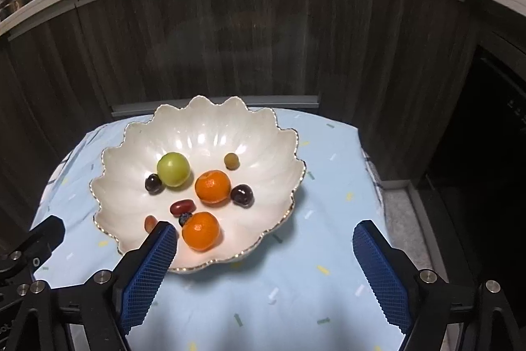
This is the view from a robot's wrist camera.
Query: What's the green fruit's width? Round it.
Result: 2 inches
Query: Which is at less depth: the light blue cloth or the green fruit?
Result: The light blue cloth
